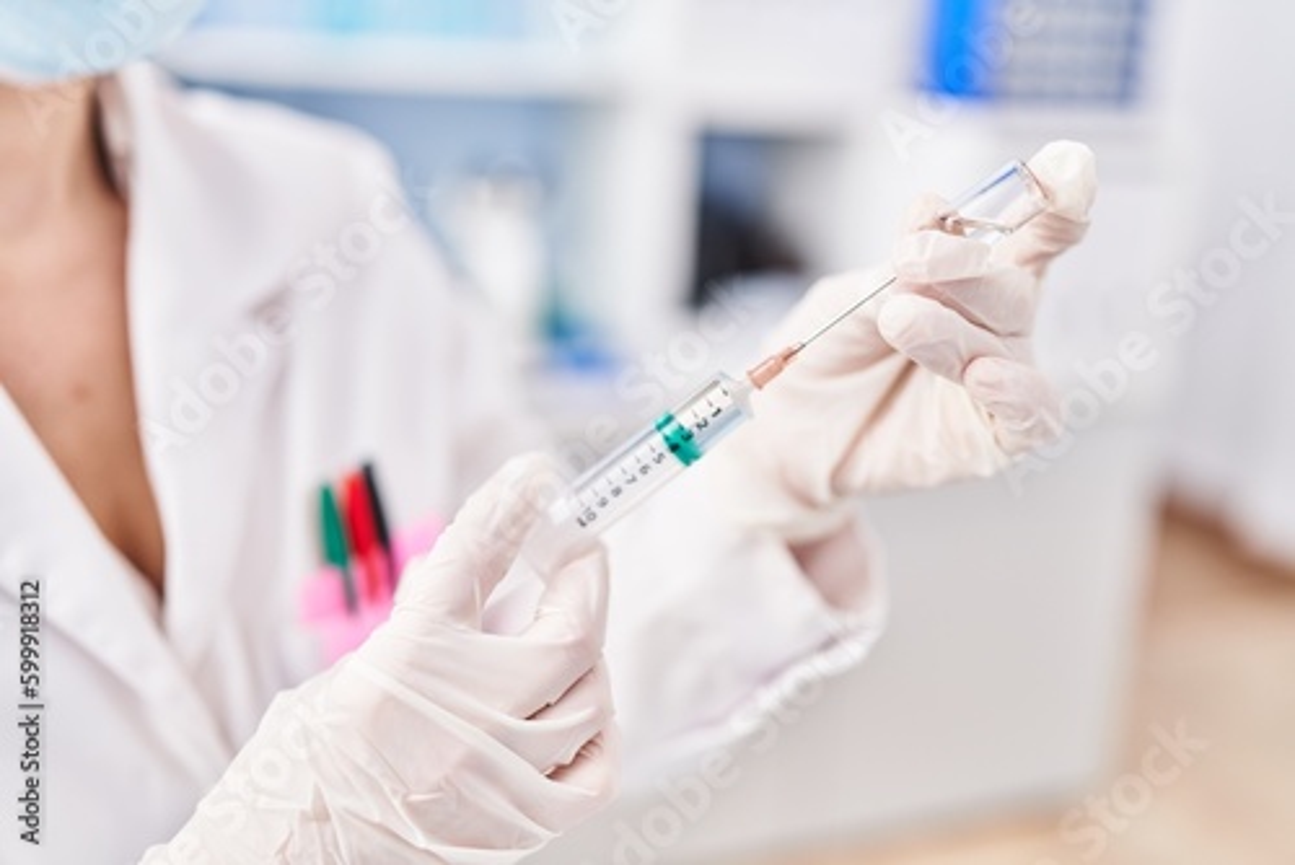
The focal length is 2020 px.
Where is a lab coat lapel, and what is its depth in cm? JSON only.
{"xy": [187, 353], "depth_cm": 77.4}
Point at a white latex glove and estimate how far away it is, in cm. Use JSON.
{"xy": [912, 371], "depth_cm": 68.7}
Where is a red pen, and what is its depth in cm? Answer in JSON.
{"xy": [363, 537], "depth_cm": 78.6}
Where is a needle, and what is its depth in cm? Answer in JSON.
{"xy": [801, 345], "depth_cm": 65.2}
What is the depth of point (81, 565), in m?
0.707
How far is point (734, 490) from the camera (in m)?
0.751
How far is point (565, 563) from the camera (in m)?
0.657
